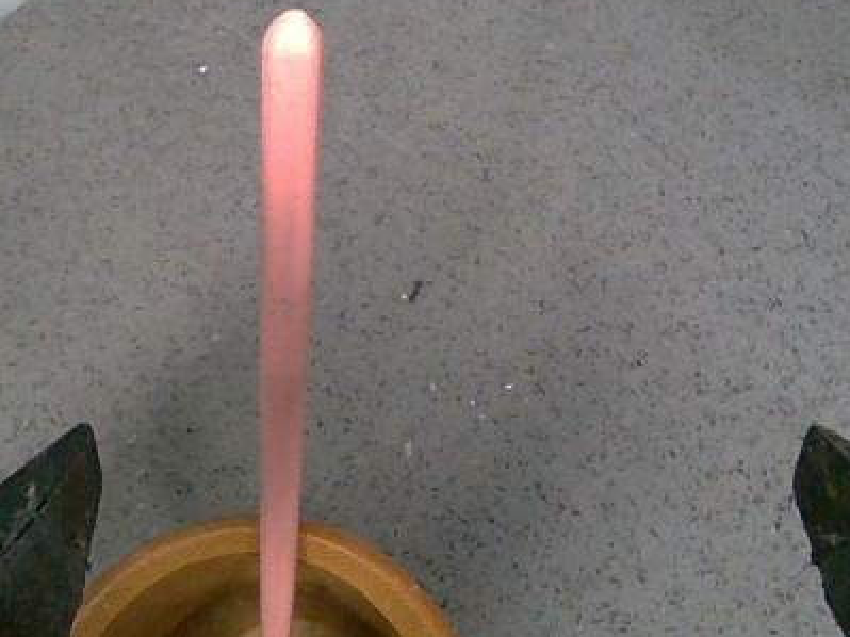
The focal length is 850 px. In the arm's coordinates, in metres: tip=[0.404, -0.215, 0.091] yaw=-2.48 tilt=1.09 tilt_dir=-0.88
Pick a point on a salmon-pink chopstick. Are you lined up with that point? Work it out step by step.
Salmon-pink chopstick: at (295, 45)
Spot straight below the gripper: (420, 572)
Gap right in the picture ≈ -0.014 m
Gap up in the picture ≈ 0.042 m
Picture right, in the arm's axes = (cos(yaw), sin(yaw)) = (cos(-2.48), sin(-2.48)) = (-0.789, -0.614)
Picture up, in the arm's axes = (-sin(yaw), cos(yaw)) = (0.614, -0.789)
Move = gap right * picture right + gap up * picture up = -0.014 * (-0.789, -0.614) + 0.042 * (0.614, -0.789) = (0.037, -0.025) m
Goal = tip + move = (0.404, -0.215) + (0.037, -0.025) = (0.441, -0.240) m
Distance to move = sqrt(0.037^2 + (-0.025)^2) = 0.045 m
Lined up (within 0.02 m)? 0.045 >= 0.02, so no
